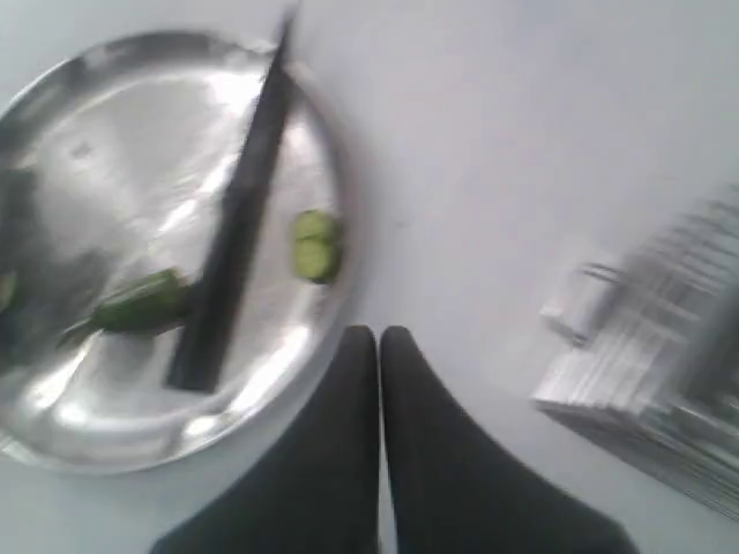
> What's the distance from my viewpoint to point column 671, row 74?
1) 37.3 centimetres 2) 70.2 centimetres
1)
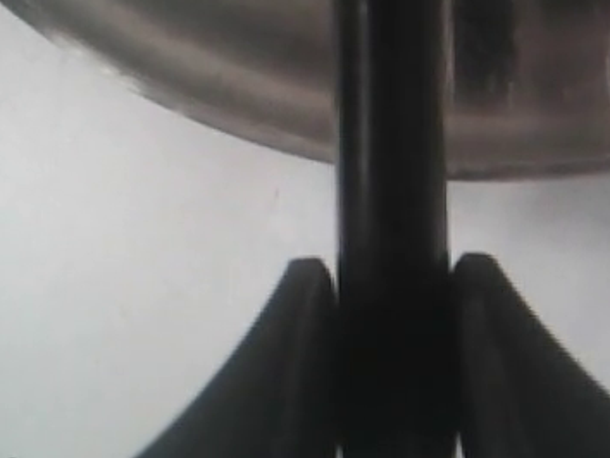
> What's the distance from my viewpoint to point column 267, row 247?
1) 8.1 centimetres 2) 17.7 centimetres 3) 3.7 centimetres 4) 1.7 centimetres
2)
